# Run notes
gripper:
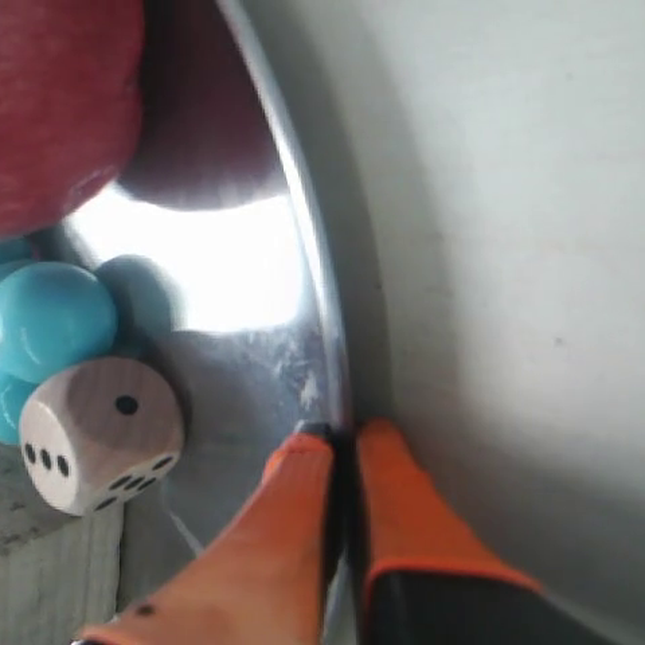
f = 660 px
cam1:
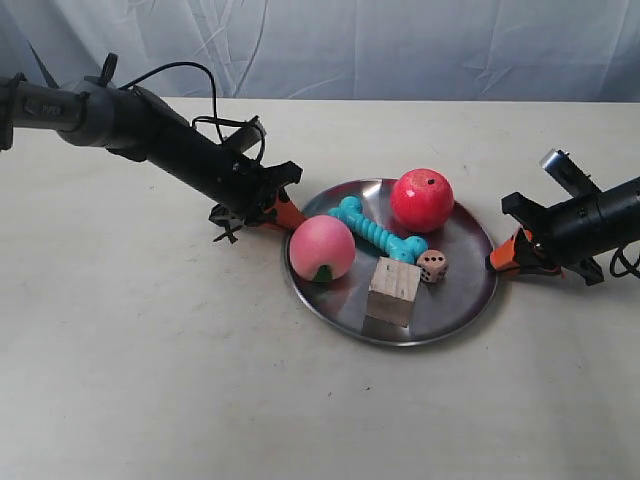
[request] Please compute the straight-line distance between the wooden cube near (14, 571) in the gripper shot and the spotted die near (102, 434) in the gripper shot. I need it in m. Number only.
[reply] 0.045
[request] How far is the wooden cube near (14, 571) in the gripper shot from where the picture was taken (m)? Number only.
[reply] 0.157
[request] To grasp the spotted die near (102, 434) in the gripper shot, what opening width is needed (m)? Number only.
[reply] 0.037
